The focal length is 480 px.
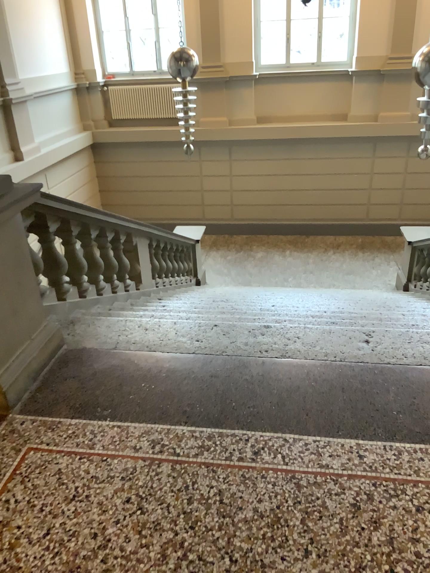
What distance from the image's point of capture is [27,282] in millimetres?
2350

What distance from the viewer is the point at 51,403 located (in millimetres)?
2215

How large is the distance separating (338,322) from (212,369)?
0.95 metres

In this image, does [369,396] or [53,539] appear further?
[369,396]

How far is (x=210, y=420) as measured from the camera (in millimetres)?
2068

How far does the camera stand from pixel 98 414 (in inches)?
83.9

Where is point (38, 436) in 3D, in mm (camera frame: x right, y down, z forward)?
(-741, 658, 2018)

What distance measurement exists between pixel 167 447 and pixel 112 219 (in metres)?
2.32

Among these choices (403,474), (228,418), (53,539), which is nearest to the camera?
(53,539)

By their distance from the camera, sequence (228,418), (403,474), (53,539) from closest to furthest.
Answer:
1. (53,539)
2. (403,474)
3. (228,418)

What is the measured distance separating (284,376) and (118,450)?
85cm

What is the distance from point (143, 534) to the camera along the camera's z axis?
1.60 meters

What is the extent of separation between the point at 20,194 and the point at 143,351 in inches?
39.4

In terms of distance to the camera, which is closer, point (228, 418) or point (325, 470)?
point (325, 470)

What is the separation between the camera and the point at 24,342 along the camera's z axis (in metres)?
2.34

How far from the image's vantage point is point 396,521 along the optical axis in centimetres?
160

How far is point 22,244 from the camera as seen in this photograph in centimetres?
230

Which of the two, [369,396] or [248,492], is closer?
[248,492]

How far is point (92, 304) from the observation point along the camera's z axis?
324 centimetres

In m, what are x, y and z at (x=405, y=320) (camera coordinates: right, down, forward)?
(1.18, 0.25, 2.96)

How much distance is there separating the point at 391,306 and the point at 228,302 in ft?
3.73

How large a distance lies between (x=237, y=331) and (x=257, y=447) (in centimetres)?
96

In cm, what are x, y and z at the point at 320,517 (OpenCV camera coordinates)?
(36, 81, 163)
